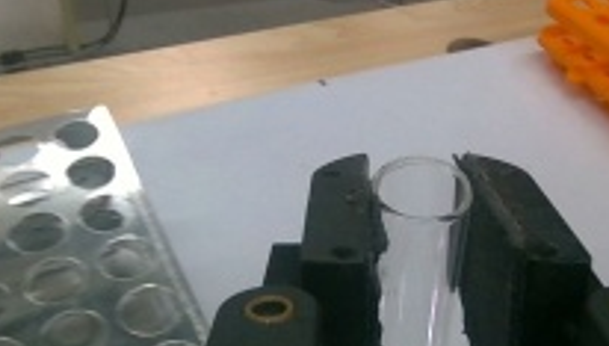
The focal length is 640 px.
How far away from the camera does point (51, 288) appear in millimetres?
210

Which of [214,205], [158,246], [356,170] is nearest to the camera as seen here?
[356,170]

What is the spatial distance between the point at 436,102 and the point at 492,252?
34.3 cm

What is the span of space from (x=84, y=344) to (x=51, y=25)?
5.439 ft

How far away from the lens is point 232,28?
1.725m

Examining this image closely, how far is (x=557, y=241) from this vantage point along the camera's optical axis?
82 mm

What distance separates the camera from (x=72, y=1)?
5.480ft

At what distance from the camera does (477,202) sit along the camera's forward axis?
97 mm

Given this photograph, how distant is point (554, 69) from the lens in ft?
1.503

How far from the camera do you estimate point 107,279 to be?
21.4cm

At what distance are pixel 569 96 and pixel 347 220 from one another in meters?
0.393

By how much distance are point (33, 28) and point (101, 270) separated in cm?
163.9

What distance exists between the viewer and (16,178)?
9.66 inches

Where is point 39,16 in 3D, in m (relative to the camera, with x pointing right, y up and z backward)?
(-0.679, 0.402, -1.723)

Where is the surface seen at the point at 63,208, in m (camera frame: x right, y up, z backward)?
(-0.086, -0.013, -0.236)

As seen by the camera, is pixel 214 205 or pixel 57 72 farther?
pixel 57 72

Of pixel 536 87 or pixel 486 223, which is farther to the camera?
pixel 536 87

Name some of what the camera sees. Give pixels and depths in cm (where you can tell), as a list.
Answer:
- metal rack (1,303): 20.5 cm
- clear glass tube (418,323)
